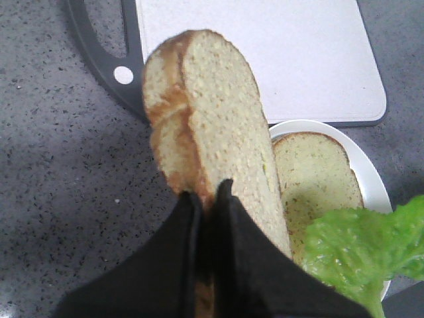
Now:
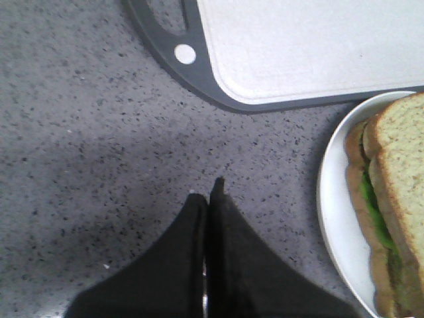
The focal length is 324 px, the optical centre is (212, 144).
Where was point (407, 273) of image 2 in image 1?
hidden
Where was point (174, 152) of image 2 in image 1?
[103, 163]
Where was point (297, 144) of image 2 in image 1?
hidden
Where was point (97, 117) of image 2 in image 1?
[30, 125]
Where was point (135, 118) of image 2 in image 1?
[68, 129]
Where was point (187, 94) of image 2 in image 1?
[122, 111]
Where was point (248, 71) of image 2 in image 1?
hidden
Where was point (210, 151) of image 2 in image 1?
[138, 164]
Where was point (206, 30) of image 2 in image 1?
[145, 56]
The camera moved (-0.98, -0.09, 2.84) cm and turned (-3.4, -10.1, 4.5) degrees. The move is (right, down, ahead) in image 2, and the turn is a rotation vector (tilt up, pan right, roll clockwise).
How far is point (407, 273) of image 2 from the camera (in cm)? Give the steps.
Match in image 1: hidden, so can't triangulate
Depth by eye: about 19.5 cm
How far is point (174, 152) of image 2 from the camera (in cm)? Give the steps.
Match in image 1: (103, 163)
Lens distortion: small
Without the rotation = (103, 163) rotated by (3.4, 10.1, -4.5) degrees = (165, 149)
Disparity in x = 165 - 174 = -9 px, too small to triangulate
Depth by eye: about 22.5 cm
